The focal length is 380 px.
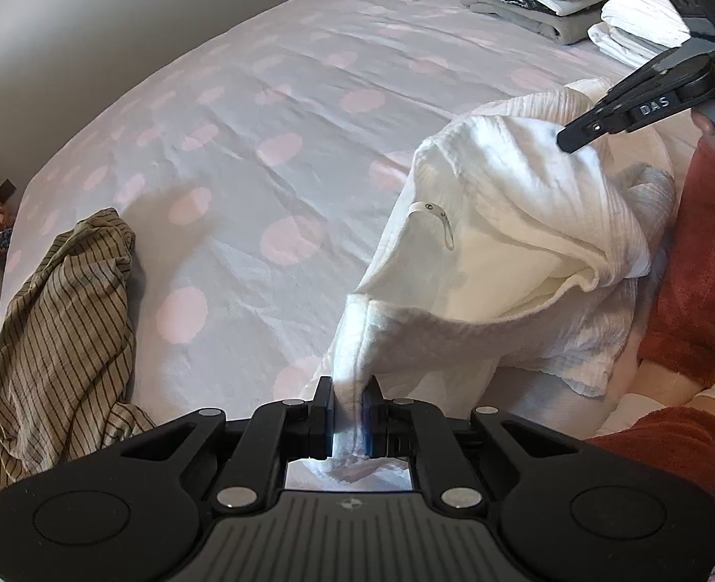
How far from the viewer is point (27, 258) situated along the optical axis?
555mm

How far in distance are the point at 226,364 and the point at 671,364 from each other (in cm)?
37.0

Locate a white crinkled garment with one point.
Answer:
(501, 239)

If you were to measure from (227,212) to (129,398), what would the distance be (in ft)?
0.79

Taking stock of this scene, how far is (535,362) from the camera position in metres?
0.25

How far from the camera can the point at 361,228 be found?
36.6 centimetres

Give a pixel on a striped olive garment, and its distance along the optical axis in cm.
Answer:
(61, 321), 32.7 cm

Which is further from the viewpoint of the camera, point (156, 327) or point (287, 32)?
point (287, 32)

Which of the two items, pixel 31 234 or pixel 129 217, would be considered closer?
pixel 129 217

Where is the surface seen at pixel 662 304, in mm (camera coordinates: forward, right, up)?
(235, 248, -11)

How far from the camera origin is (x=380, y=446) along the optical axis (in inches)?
3.89

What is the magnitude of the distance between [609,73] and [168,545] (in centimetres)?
70.1

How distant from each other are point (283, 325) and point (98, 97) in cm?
157.5

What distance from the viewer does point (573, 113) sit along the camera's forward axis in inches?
10.97

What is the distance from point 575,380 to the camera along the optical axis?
9.43 inches

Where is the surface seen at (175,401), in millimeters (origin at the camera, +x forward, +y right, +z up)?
(314, -169, -103)

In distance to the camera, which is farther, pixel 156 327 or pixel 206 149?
pixel 206 149

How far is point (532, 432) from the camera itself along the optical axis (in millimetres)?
79

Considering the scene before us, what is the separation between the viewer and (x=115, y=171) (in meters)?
0.59
